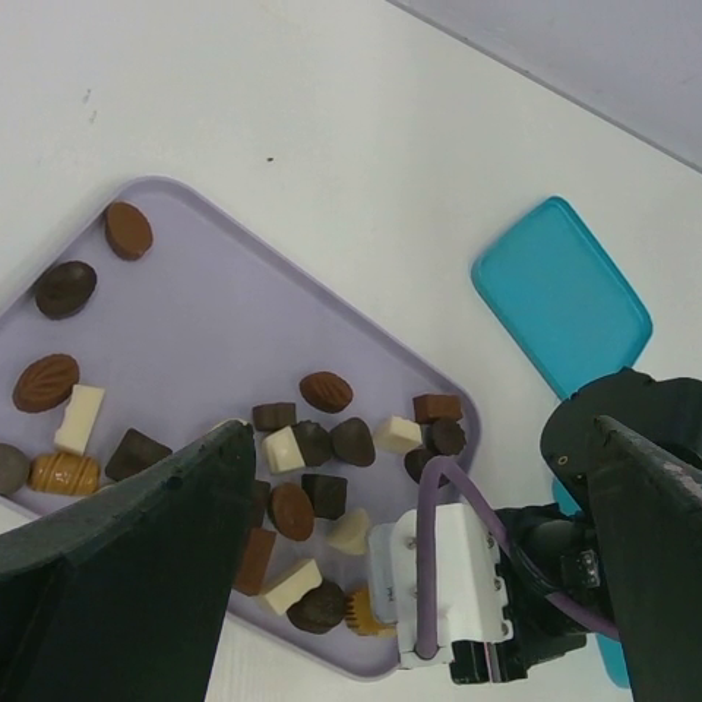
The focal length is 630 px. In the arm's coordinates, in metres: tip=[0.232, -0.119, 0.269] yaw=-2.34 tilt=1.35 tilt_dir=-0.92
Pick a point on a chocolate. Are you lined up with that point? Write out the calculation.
Chocolate: pixel (48, 379)
Going straight down, the gripper lands at: (158, 550)
Error right in the picture ~ -0.071 m
Error up in the picture ~ 0.080 m
Picture right, in the arm's axes = (cos(yaw), sin(yaw)) = (cos(-2.34), sin(-2.34)) = (-0.696, -0.718)
Picture up, in the arm's axes = (-sin(yaw), cos(yaw)) = (0.718, -0.696)
Move = error right * picture right + error up * picture up = -0.071 * (-0.696, -0.718) + 0.080 * (0.718, -0.696) = (0.107, -0.005) m
New position = tip + move = (0.232, -0.119) + (0.107, -0.005) = (0.339, -0.124) m
Distance to move = sqrt(0.107**2 + (-0.005)**2) = 0.107 m
Lined up (within 0.02 m)? 0.107 >= 0.02, so no
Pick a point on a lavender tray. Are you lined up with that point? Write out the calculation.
Lavender tray: pixel (208, 325)
Going straight down, the gripper lands at: (158, 550)
Error right in the picture ~ 0.009 m
Error up in the picture ~ 0.139 m
Picture right, in the arm's axes = (cos(yaw), sin(yaw)) = (cos(-2.34), sin(-2.34)) = (-0.696, -0.718)
Picture up, in the arm's axes = (-sin(yaw), cos(yaw)) = (0.718, -0.696)
Move = error right * picture right + error up * picture up = 0.009 * (-0.696, -0.718) + 0.139 * (0.718, -0.696) = (0.094, -0.103) m
New position = tip + move = (0.232, -0.119) + (0.094, -0.103) = (0.326, -0.222) m
Distance to move = sqrt(0.094**2 + (-0.103)**2) = 0.139 m
Lined up (within 0.02 m)? 0.139 >= 0.02, so no
